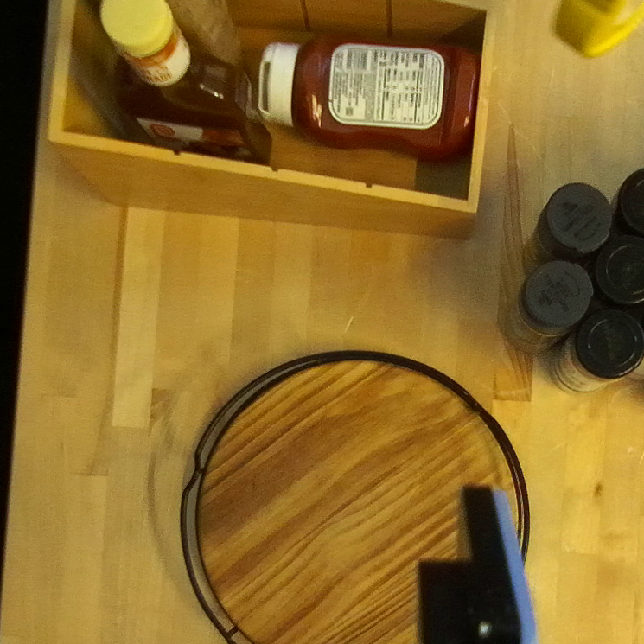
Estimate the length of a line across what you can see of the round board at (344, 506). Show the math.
Real size ≈ 24.3 cm
Edges: (230, 640), (452, 381)
Apparent size = √((452 − 230)² + (640 − 381)²) = 341 px
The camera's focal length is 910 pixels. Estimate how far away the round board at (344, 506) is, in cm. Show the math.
Depth = focal length × real size / apparent size = 910 × 24.3 / 341 = 64.8 cm
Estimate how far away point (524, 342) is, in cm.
63.0
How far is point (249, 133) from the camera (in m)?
0.597
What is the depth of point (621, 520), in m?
0.668
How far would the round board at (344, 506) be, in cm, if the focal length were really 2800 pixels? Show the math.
Depth = focal length × real size / apparent size = 2800 × 24.3 / 341 = 199.5 cm
